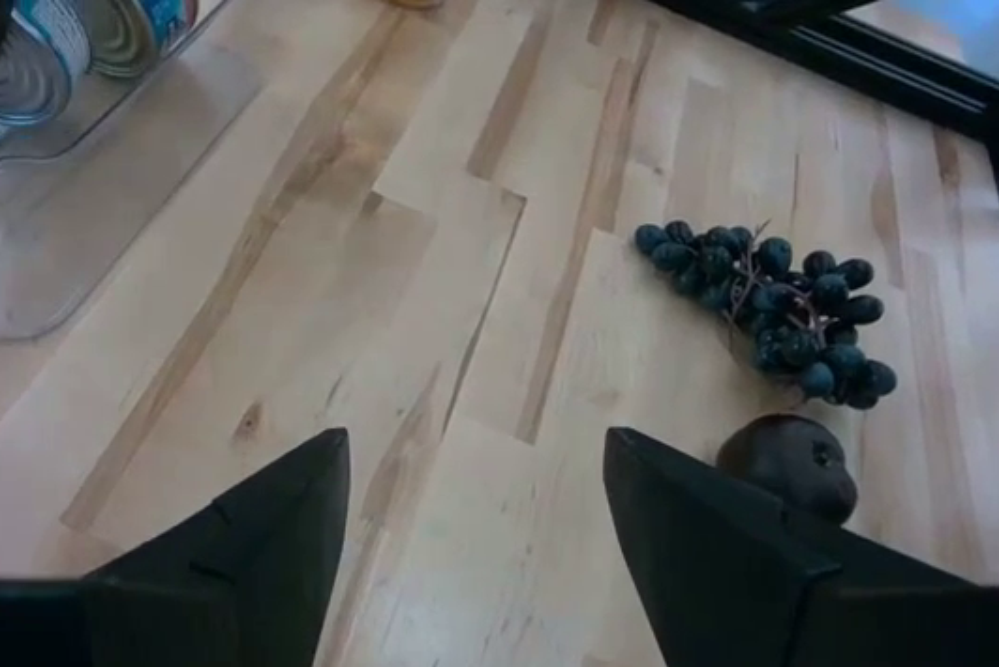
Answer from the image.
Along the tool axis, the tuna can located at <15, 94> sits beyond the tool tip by 0.214 m.
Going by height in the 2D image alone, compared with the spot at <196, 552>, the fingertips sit higher.
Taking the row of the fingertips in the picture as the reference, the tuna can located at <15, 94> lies above it.
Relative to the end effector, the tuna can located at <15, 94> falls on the left.
